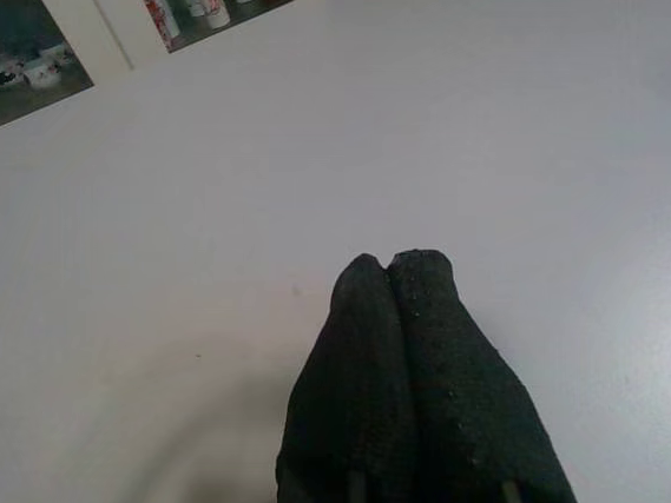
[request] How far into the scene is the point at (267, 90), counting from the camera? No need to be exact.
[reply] 31 cm
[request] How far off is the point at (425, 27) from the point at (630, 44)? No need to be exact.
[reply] 13 cm
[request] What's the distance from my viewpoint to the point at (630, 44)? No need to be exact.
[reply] 25 cm
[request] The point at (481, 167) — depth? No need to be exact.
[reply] 20 cm
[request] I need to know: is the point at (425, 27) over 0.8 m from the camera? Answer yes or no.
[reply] no
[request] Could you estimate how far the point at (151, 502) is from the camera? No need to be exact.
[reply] 14 cm
